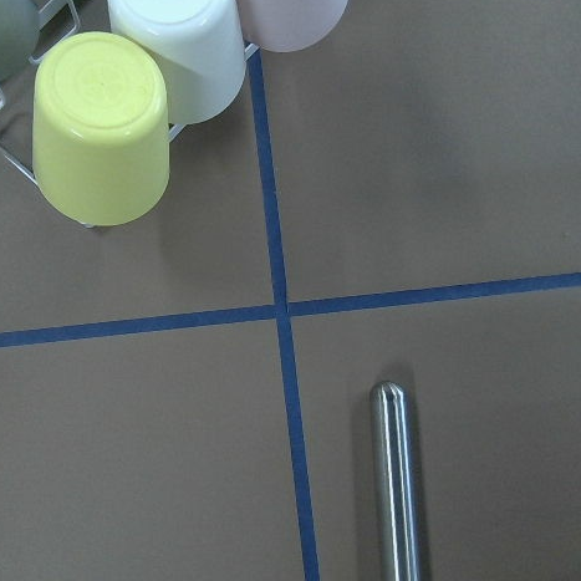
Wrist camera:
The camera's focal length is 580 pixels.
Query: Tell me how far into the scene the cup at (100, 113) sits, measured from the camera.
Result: 25.2 cm
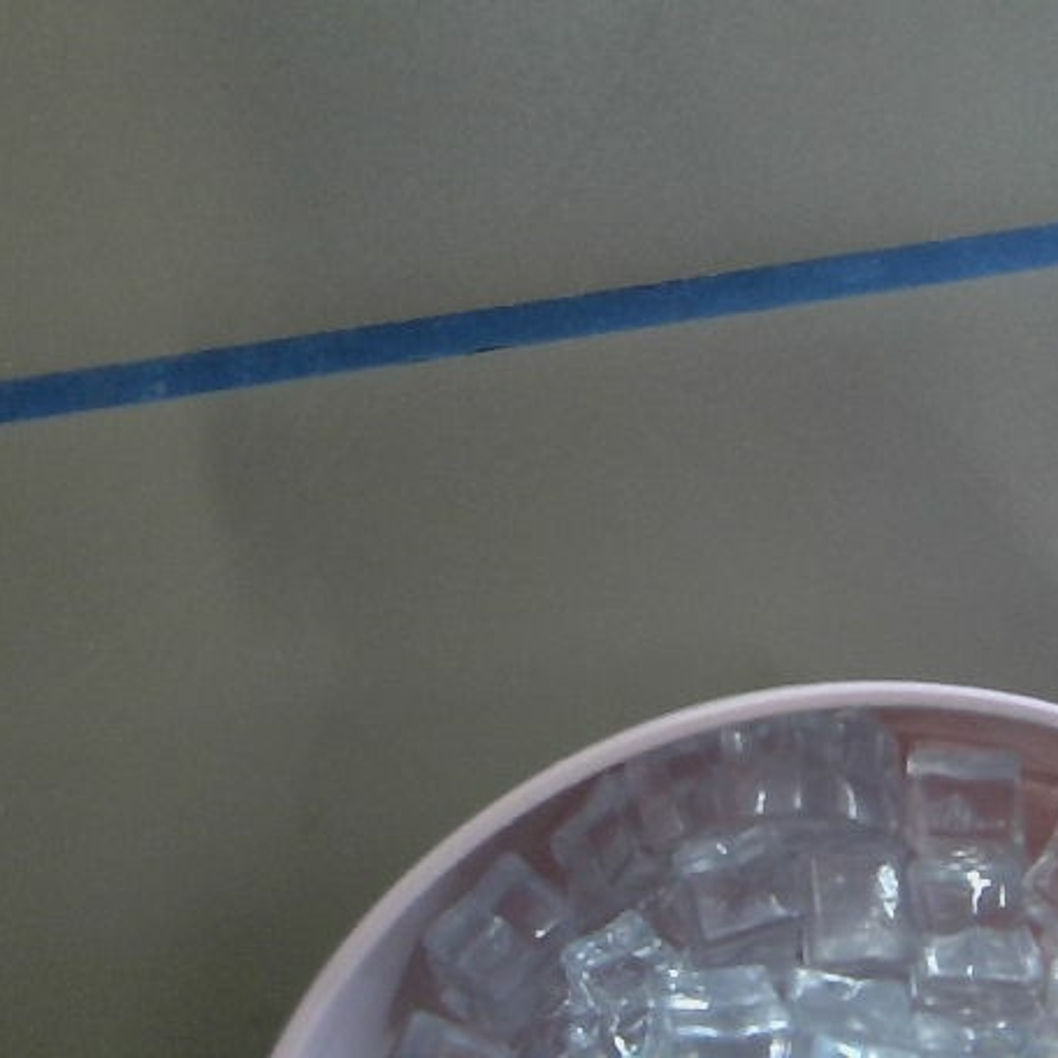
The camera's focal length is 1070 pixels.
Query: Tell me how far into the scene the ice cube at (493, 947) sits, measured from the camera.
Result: 21.0 cm
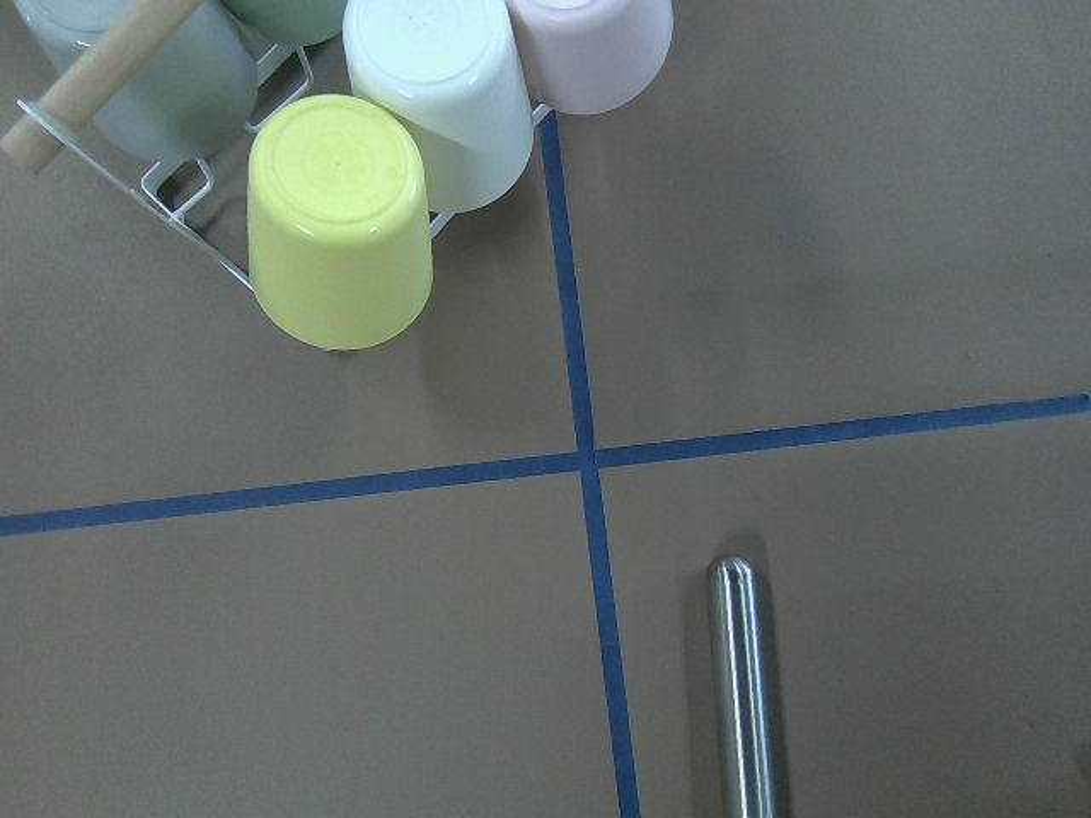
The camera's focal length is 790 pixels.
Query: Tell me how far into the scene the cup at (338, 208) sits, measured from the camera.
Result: 26.0 cm
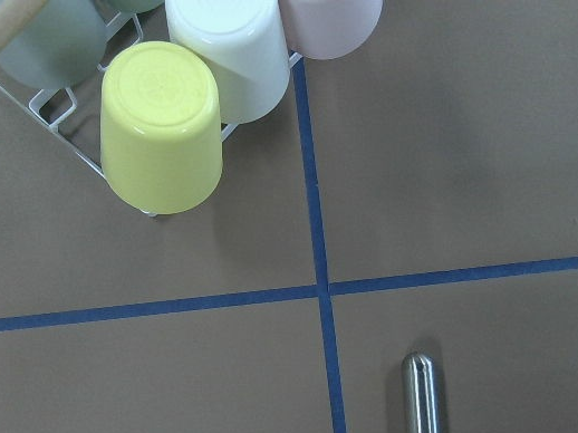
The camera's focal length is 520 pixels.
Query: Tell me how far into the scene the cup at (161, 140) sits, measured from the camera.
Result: 25.8 cm
